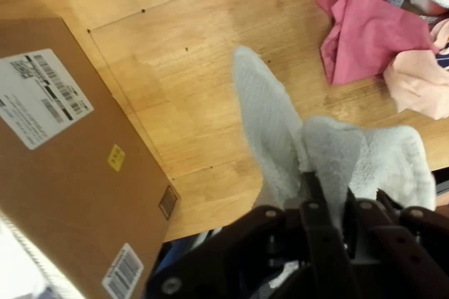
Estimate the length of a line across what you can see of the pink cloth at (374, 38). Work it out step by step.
True span ≈ 15.7 cm
Opposite edges: (323, 42), (429, 35)
Apparent span = sqrt((429 - 323)^2 + (42 - 35)^2) = 106 px
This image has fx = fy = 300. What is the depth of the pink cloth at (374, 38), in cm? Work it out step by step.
Distance = focal length * true span / apparent span = 300 * 15.7 / 106 = 44.4 cm
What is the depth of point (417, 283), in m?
0.076
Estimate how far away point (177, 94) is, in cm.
56.0
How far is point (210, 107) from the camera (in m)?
0.572
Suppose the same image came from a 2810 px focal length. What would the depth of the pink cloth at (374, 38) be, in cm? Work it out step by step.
Distance = focal length * true span / apparent span = 2810 * 15.7 / 106 = 416.2 cm
